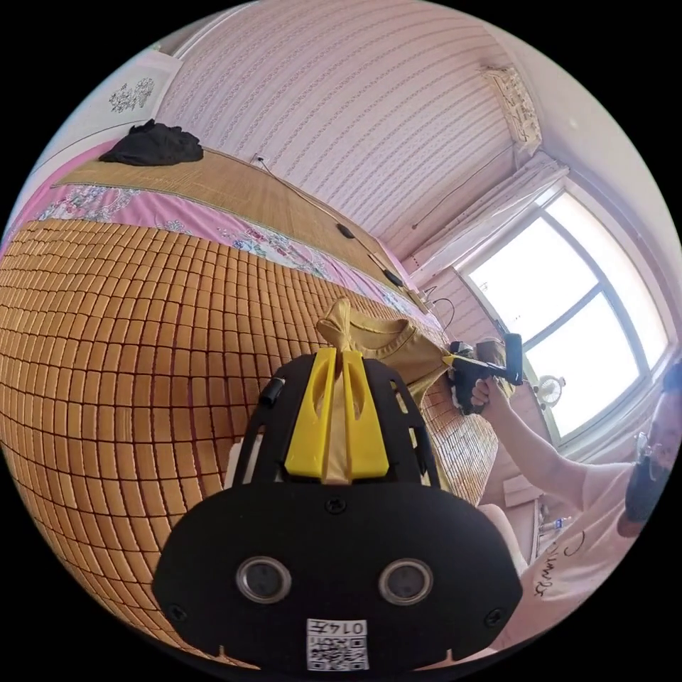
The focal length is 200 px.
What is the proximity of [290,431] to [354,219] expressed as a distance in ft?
5.979

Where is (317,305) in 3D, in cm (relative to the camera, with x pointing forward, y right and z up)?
(47.5, -6.2, 10.3)

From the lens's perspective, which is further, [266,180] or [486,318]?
[486,318]

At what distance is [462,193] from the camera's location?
140.2 centimetres

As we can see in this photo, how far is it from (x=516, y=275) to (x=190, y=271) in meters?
2.373

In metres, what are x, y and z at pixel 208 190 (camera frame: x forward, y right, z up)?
(0.430, -0.432, 0.503)

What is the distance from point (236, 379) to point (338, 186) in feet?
5.168

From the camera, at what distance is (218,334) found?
260 millimetres

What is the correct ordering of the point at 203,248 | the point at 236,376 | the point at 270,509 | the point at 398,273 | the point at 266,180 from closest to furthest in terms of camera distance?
the point at 270,509
the point at 236,376
the point at 203,248
the point at 266,180
the point at 398,273

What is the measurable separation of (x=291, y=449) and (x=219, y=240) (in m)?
0.482

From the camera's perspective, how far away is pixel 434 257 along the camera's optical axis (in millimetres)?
1759

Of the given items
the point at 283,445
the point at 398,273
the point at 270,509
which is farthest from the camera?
the point at 398,273

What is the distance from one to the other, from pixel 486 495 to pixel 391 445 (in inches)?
84.61

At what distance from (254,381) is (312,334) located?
0.168 m

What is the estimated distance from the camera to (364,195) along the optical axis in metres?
1.322

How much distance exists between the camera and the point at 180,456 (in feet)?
0.493

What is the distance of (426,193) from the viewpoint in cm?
138.8

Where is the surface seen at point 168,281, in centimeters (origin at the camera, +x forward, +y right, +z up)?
(23.5, -27.8, 10.6)

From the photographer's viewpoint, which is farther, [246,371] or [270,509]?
[246,371]

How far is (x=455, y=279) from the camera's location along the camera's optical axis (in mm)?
1763

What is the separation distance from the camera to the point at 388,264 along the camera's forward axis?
1268 mm

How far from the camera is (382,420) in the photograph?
3.03 inches

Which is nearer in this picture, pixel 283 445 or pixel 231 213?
pixel 283 445
